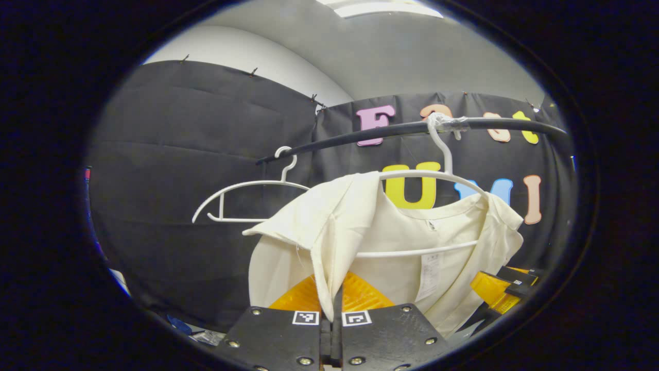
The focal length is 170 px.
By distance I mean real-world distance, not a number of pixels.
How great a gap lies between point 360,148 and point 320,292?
1007 millimetres

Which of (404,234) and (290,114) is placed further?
(290,114)

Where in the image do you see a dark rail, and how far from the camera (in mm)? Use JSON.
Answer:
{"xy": [391, 132], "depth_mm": 231}

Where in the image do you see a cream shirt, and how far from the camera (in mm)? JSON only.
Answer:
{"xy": [391, 242], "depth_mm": 175}

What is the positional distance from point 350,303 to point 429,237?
6.20 inches

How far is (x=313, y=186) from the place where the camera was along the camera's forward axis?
1.072 metres

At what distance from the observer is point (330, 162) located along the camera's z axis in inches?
41.49

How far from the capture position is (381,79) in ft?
6.185

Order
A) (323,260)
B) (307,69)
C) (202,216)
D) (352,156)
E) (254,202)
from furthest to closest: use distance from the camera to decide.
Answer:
(307,69), (352,156), (254,202), (202,216), (323,260)

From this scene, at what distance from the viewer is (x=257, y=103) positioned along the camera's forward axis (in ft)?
2.875

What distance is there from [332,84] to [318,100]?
97.0 centimetres

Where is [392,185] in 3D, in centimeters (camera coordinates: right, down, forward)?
(32.2, -1.8, 80.3)

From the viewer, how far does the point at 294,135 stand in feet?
3.541

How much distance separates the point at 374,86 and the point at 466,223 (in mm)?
2739

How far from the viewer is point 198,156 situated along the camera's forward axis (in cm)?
59.4

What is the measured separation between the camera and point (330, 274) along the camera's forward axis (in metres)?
0.111

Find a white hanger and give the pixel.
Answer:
[447, 162]

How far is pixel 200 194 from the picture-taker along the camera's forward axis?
1.947ft

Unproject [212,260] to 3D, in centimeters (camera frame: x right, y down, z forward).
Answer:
(-57.9, 40.5, 58.5)

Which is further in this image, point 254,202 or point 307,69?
point 307,69
